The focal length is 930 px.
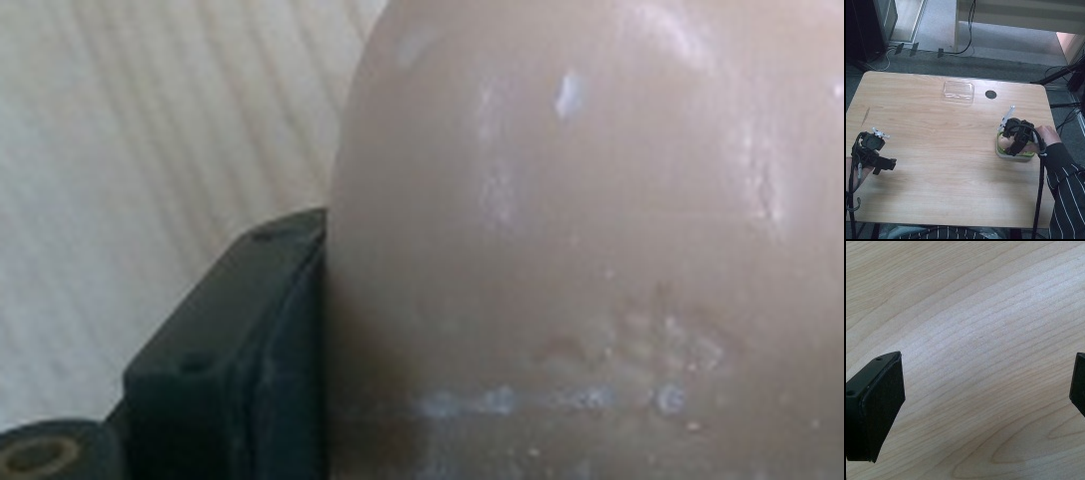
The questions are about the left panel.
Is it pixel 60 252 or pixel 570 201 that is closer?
pixel 570 201

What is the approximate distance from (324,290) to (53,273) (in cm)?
10.3

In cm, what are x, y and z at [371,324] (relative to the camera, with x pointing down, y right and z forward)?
(0.7, -0.4, 7.7)

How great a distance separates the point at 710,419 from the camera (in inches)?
2.66

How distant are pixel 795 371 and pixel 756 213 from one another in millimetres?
13

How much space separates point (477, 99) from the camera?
0.226 feet

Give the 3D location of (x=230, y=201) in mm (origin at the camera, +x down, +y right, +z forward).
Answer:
(-7, -33, 170)

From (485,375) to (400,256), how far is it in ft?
0.04

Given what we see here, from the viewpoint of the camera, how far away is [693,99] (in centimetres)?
6.5

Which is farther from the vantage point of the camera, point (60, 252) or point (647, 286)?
point (60, 252)

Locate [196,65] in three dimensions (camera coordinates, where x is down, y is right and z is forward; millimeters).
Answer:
(-30, -38, 166)

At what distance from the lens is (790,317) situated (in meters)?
0.07

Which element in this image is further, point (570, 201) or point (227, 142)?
point (227, 142)

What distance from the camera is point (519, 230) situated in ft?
0.22

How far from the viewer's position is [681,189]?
0.214ft

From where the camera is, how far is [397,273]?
74mm

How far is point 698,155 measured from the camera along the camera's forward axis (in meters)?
0.07

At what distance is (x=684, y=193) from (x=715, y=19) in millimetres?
13

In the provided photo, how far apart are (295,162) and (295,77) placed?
15 mm

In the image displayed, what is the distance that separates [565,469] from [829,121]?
0.110ft

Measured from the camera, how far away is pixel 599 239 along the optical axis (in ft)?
0.22
